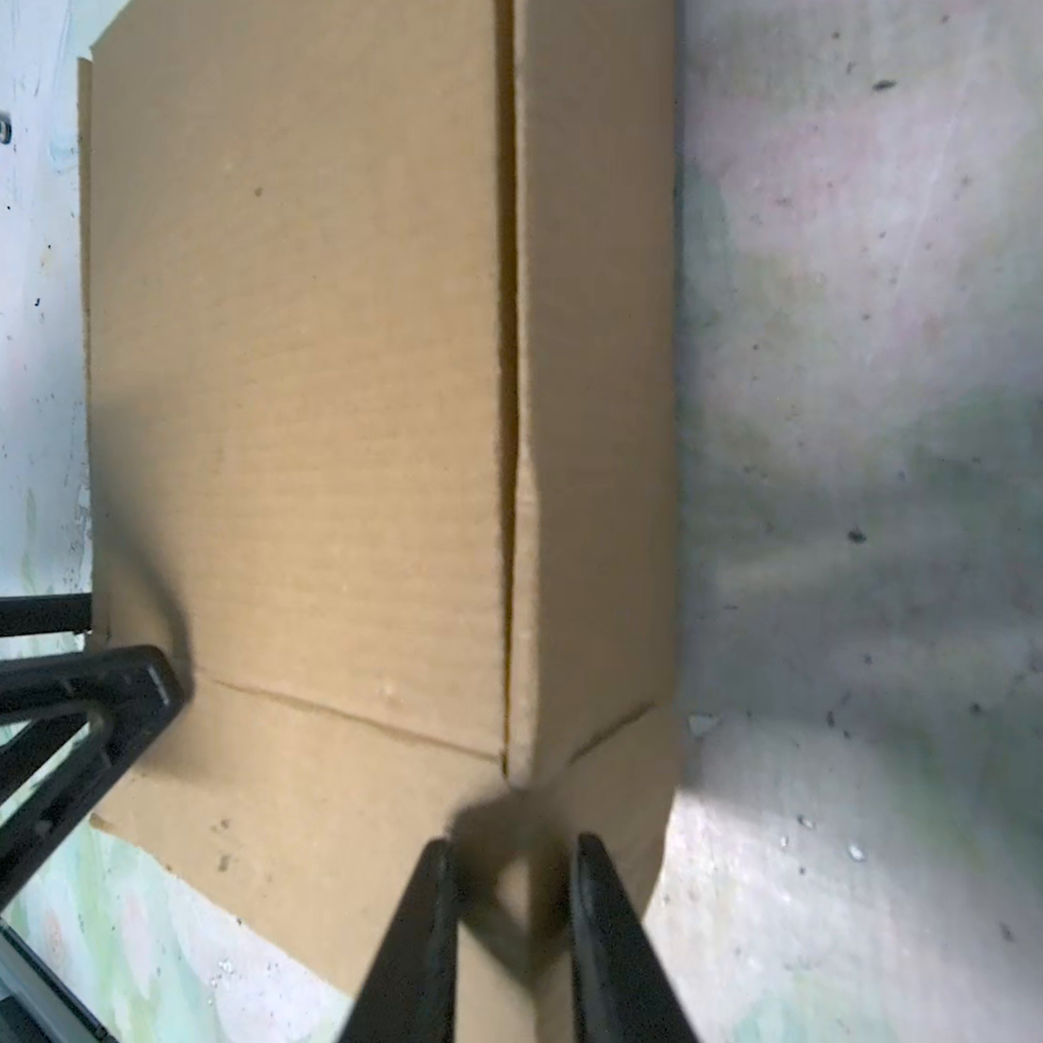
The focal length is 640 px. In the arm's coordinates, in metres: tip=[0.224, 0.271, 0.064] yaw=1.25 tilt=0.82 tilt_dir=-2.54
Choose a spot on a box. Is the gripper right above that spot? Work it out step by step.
Box: at (379, 96)
Spot straight below the gripper: (498, 872)
Error right in the picture ≈ -0.019 m
Error up in the picture ≈ 0.111 m
Picture right, in the arm's axes = (cos(yaw), sin(yaw)) = (cos(1.25), sin(1.25)) = (0.315, 0.949)
Picture up, in the arm's axes = (-sin(yaw), cos(yaw)) = (-0.949, 0.315)
Move = error right · picture right + error up · picture up = -0.019 · (0.315, 0.949) + 0.111 · (-0.949, 0.315) = (-0.111, 0.017) m
Goal = tip + move = (0.224, 0.271) + (-0.111, 0.017) = (0.113, 0.288) m
Distance to move = √((-0.111)² + 0.017²) = 0.112 m
Lined up (within 0.02 m)? 0.112 ≥ 0.02, so no
